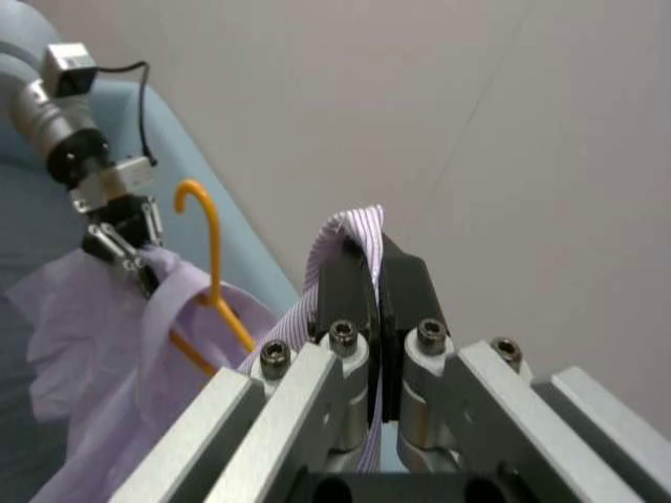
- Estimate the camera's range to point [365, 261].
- It's roughly 4.9 inches from the lens.
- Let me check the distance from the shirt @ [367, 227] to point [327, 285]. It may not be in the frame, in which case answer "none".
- 1.0 inches
